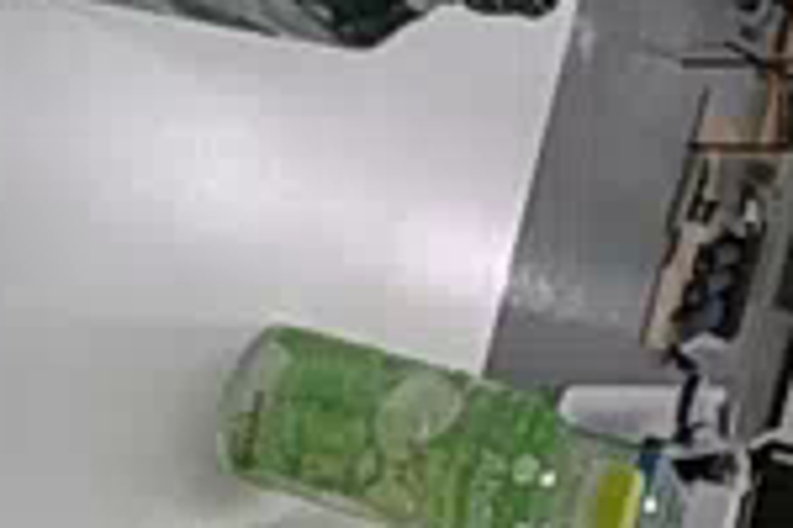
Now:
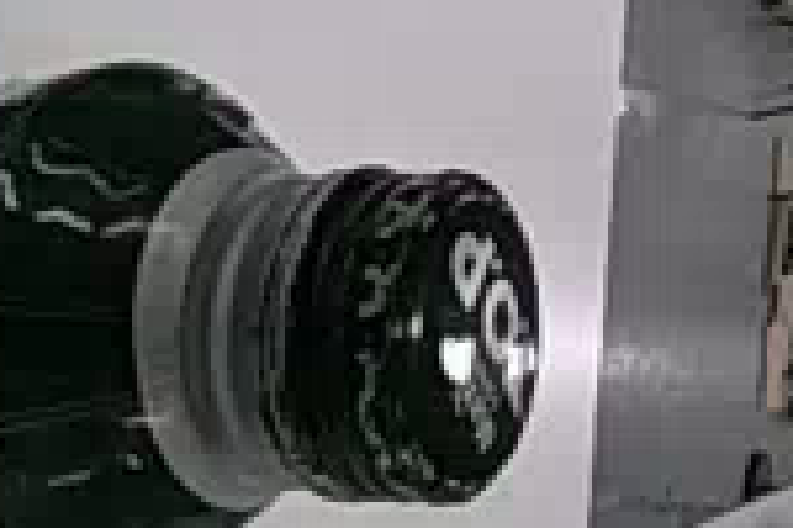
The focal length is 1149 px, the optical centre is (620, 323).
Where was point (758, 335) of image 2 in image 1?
[653, 274]
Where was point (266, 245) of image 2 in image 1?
out of view
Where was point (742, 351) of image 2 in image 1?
[635, 288]
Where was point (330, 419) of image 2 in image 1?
out of view
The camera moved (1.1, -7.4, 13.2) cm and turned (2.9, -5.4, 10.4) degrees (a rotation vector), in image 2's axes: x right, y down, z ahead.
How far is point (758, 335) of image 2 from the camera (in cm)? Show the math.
In image 1: (653, 274)
Lens distortion: small
Without the rotation = (653, 274) rotated by (-2.9, 5.4, -10.4) degrees = (757, 317)
Parallax in y = 317 − 335 = -18 px
Pixels from centre = 317 − 323 = -6 px
Depth = (focal length × move down − pixels from centre × move ahead) / parallax = (1149 × (-7.4) − (-6) × 13.2) / (-18) = (-8502.6 − (-79.2)) / (-18) = -8423.4 / (-18) = 468.0 cm
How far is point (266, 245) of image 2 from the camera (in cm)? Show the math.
In image 1: out of view, so can't triangulate
Depth ≈ 12.0 cm
